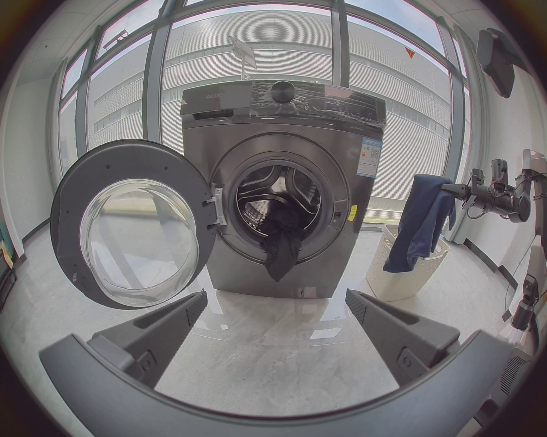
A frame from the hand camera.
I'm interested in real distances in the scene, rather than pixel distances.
For the log: distance between point (370,119) and point (344,165)?
Answer: 0.147m
Distance of point (339,277) from the lens?
Answer: 0.576m
Give the depth of point (283,137) relative to the camera.
Answer: 0.355m
Tell me how far into the scene point (221,127) sits, measured from the camera.
Answer: 0.343m
what is distance between point (229,128) and point (339,277)
Answer: 0.677m
Find the distance between point (370,119) and the camera.
Answer: 0.298m
Please tell me the depth of point (344,165) as seen from the camera.
Answer: 0.371m
